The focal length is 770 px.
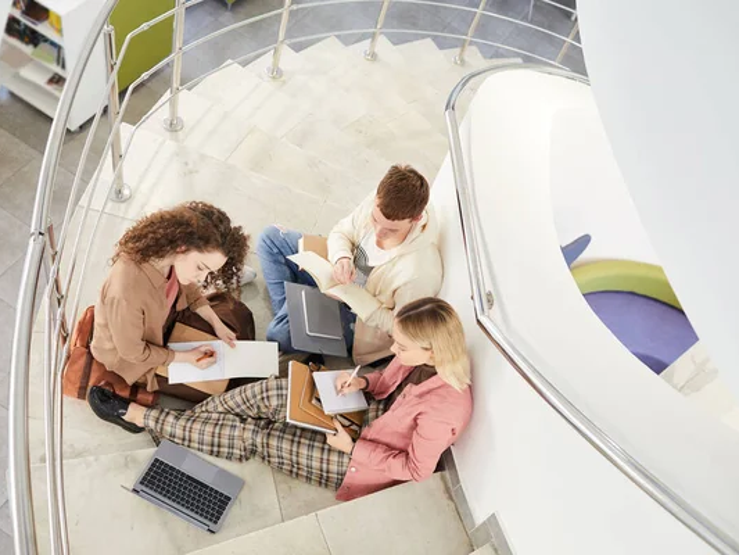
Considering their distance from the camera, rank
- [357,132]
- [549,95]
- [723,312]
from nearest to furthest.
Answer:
1. [723,312]
2. [549,95]
3. [357,132]

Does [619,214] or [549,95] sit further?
[619,214]

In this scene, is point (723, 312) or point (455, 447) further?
point (455, 447)

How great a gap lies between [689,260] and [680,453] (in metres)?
0.59

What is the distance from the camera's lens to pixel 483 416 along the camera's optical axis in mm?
2788

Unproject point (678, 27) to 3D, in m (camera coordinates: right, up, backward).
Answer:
(0.75, 0.61, -1.88)

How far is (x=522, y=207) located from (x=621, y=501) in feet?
3.58

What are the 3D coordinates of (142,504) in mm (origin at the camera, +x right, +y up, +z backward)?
(-822, -820, -2761)

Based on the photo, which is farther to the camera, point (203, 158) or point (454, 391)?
point (203, 158)

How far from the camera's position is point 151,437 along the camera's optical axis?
3061mm

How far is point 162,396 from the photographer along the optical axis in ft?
10.4

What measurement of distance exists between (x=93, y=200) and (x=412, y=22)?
4223 millimetres

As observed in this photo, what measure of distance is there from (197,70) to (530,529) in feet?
15.3

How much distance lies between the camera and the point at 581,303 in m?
2.56

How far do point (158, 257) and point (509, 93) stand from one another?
1.55 metres

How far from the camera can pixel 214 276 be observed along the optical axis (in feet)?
9.98

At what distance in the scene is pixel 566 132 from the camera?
11.9 ft

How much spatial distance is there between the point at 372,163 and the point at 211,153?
3.14ft

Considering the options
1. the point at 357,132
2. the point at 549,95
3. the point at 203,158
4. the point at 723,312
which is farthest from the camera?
the point at 357,132

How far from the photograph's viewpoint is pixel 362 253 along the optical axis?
3404mm

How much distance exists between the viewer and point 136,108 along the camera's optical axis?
566 cm

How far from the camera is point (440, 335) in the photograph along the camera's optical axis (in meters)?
2.61

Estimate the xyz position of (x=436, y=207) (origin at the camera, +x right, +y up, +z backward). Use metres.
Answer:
(0.29, 0.31, -3.37)
